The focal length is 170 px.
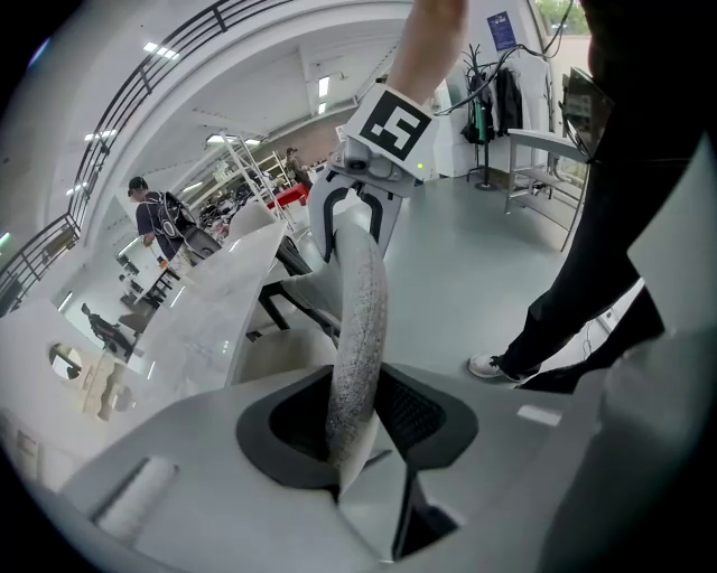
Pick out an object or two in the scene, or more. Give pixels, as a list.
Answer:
- chair backrest (361, 302)

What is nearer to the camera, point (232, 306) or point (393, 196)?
point (393, 196)

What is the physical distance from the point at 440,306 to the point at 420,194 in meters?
1.94

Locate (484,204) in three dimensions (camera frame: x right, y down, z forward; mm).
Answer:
(1538, -918, 1569)

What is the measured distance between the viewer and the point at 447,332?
898mm

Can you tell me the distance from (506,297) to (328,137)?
26.400 ft

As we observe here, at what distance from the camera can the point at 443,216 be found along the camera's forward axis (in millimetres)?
1671

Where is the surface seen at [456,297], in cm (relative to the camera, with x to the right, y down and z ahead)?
(69.5, 9.9, 102.5)

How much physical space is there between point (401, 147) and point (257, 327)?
0.80m

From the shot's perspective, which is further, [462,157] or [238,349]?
[462,157]

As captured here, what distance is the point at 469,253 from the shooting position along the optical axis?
47.69 inches

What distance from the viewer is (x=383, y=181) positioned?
0.604 feet

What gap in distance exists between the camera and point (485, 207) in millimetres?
1525

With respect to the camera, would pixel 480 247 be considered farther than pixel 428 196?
No

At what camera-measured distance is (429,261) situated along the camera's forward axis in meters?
1.32

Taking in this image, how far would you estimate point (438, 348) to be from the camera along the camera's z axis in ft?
2.82

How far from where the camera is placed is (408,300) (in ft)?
3.77

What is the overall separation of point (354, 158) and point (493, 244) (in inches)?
62.08
